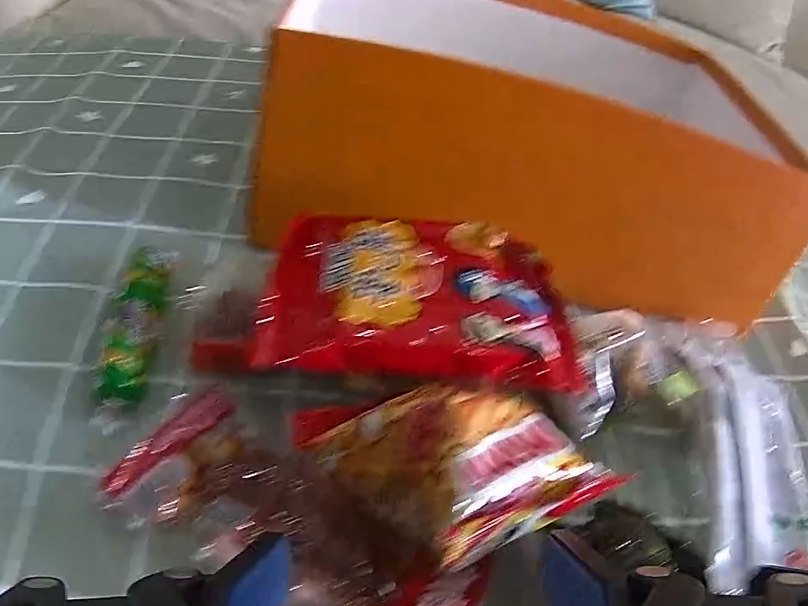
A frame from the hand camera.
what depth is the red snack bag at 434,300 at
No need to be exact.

approximately 24 cm

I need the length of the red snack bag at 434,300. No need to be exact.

approximately 11 cm

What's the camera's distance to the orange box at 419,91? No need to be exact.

approximately 24 cm

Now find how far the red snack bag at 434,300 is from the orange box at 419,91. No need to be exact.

approximately 9 cm

